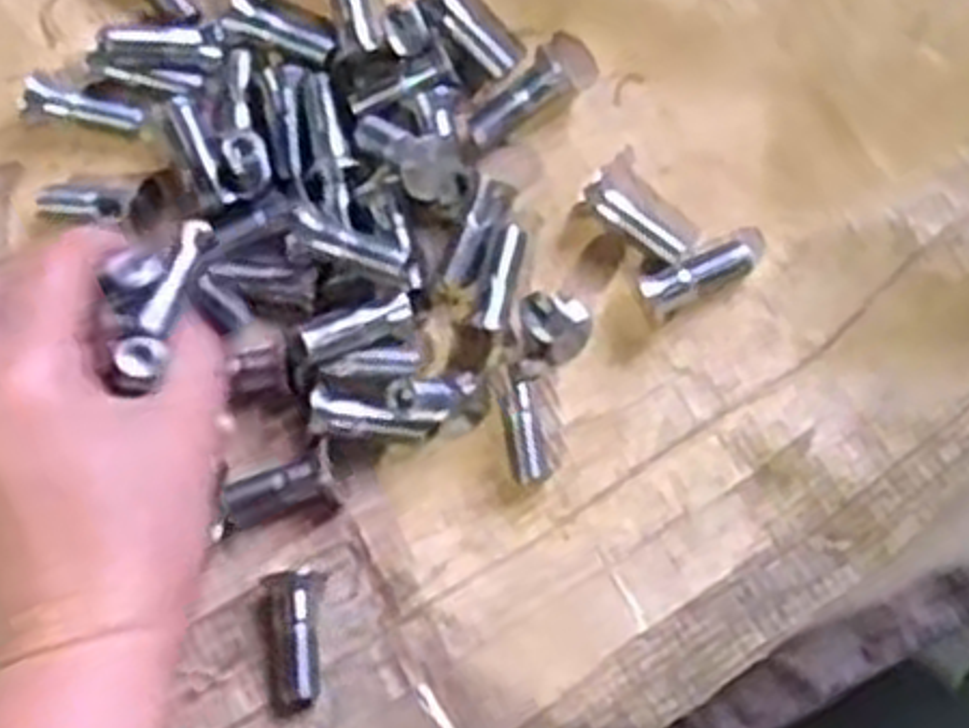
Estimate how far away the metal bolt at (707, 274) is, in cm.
44.3
